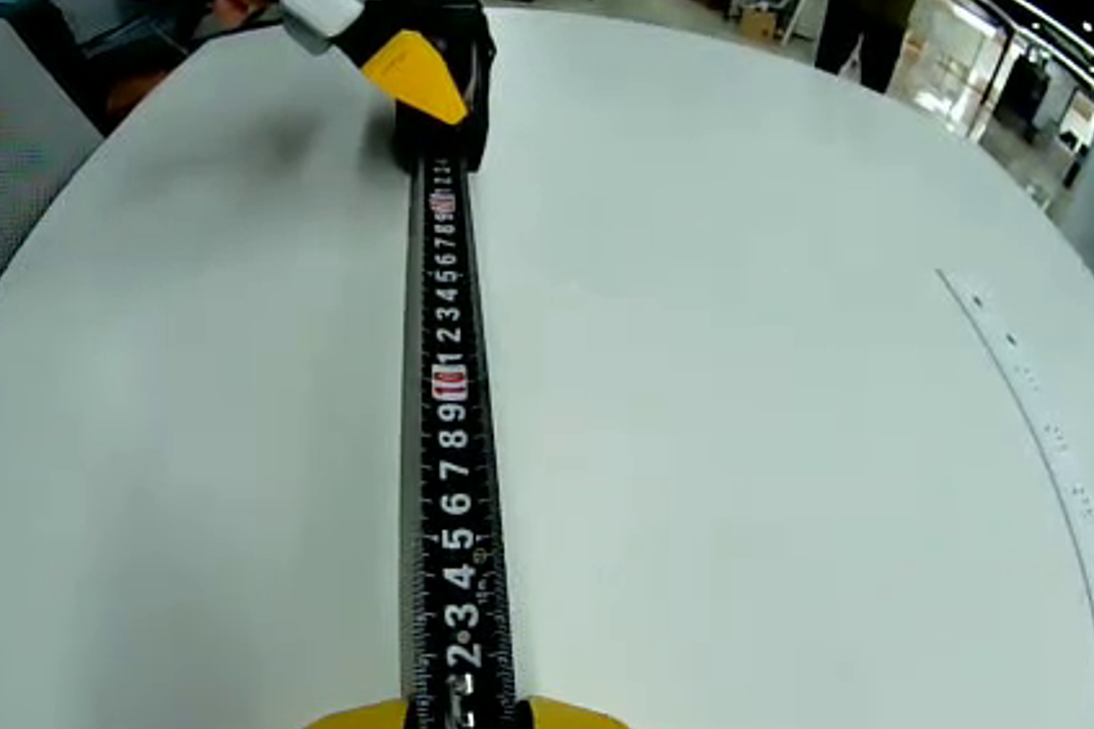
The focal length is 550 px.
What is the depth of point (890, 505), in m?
0.158
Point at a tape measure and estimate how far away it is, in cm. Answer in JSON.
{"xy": [459, 657], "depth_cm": 11.3}
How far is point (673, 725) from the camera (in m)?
0.123
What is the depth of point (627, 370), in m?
0.184
